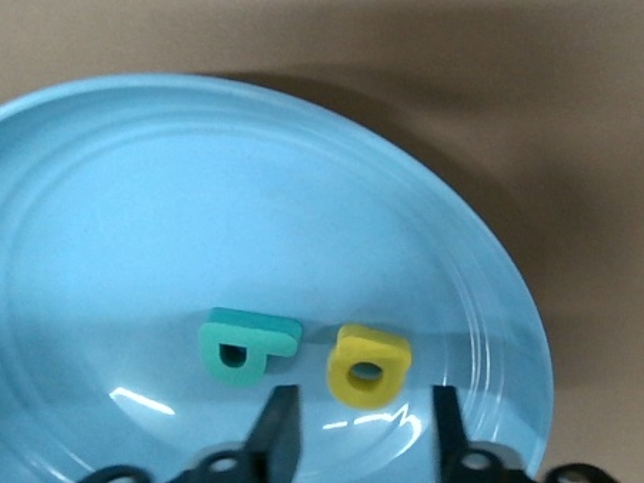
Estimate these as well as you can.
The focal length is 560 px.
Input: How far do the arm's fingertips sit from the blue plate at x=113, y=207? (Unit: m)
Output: 0.098
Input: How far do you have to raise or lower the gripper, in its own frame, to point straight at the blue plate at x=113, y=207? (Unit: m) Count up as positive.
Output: 0.062
